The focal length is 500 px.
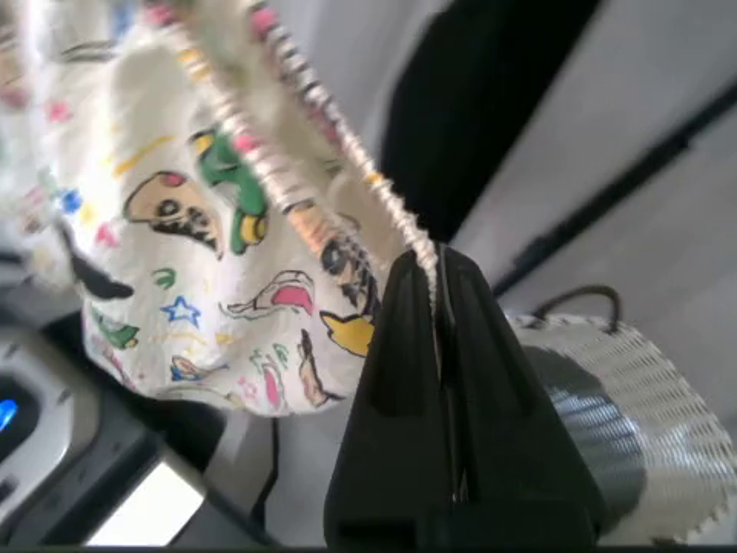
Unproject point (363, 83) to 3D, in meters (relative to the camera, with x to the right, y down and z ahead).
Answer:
(-0.012, -0.397, 1.019)

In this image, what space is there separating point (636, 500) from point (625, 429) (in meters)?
0.111

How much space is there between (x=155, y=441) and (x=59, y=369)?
10.5 cm

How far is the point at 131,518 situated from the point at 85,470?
0.204 feet

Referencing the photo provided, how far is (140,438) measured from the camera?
43.6cm

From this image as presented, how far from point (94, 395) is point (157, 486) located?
0.101m

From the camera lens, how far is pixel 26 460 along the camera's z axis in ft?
1.331

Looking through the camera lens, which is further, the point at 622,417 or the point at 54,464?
the point at 622,417

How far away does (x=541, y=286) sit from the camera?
2.325 feet

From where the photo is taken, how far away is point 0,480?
0.398m

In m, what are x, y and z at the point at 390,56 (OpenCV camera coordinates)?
(0.041, -0.419, 0.939)

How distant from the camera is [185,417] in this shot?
2.227ft

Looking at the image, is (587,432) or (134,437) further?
(587,432)

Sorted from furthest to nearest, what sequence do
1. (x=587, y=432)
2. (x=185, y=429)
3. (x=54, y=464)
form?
(x=587, y=432) > (x=185, y=429) > (x=54, y=464)

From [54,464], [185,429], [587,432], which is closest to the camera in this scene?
[54,464]

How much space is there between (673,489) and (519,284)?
15.54 inches

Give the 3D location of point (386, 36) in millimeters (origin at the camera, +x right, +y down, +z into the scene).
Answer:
(32, -448, 918)

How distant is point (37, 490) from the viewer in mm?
403

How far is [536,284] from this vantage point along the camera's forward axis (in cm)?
71.3

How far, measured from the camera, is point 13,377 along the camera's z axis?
0.423 metres

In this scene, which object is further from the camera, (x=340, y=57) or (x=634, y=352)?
(x=340, y=57)

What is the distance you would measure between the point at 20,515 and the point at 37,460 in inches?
1.68

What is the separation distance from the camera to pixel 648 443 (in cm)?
78.5
